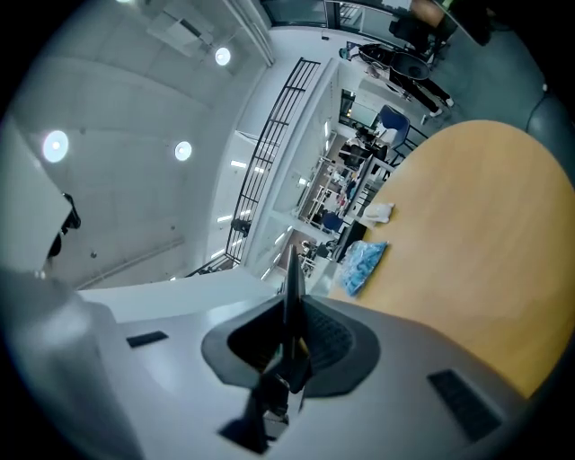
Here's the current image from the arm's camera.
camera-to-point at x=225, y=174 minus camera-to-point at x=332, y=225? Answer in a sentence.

The point at x=225, y=174 sits 1.39 metres further back.

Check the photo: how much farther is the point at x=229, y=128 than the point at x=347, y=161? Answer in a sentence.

The point at x=229, y=128 is 1.25 metres farther back.

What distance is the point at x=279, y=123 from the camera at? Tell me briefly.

Close to 3.58 metres.

